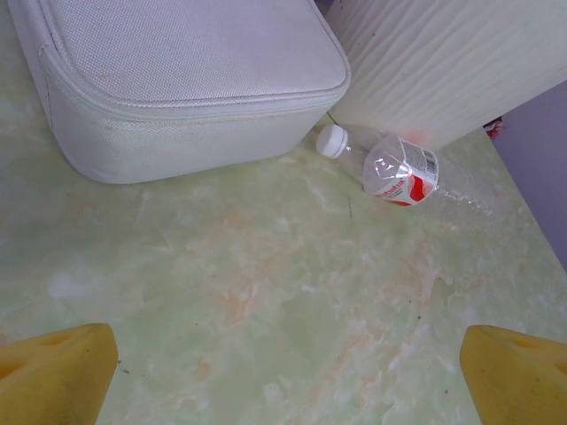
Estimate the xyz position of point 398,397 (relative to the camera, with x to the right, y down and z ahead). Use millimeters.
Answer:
(102, 165, 307)

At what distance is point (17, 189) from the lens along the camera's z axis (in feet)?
0.762

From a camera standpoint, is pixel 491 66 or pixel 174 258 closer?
pixel 174 258

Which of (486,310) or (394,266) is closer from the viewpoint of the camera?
(394,266)

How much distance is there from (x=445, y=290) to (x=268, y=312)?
220 millimetres

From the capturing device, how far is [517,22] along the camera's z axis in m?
0.250

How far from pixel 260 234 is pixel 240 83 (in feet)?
0.420

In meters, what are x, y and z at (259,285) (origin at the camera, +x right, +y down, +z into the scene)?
(-0.020, 0.060, 0.287)

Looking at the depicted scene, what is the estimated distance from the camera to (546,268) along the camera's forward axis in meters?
0.505

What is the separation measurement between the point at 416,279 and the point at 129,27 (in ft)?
1.124

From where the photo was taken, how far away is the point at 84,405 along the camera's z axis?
8.2cm

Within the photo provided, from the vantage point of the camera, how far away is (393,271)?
1.190ft

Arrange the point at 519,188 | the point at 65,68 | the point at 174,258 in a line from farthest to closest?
the point at 519,188, the point at 174,258, the point at 65,68

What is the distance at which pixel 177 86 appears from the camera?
0.211m

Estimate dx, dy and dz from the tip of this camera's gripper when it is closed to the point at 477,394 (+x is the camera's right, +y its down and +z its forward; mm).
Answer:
(48, 16, -8)

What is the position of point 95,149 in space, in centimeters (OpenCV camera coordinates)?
(-12.0, -4.0, 22.0)

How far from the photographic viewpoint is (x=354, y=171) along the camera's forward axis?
0.361 m

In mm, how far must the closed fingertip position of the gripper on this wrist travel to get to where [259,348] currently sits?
189

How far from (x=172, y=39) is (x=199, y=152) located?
78 mm

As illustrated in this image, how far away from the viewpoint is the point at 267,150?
0.319m

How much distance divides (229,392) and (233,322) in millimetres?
48

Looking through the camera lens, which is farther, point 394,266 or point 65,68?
point 394,266

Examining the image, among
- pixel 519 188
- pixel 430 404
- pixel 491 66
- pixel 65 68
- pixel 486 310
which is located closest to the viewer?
pixel 65 68

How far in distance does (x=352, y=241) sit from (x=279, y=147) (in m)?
0.119

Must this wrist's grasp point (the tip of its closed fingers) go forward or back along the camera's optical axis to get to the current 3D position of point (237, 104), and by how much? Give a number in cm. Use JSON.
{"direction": "forward", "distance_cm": 13.7}

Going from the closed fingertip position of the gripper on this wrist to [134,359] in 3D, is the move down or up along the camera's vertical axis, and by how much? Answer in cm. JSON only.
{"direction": "down", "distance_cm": 6.7}

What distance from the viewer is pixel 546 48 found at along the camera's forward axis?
0.261 m
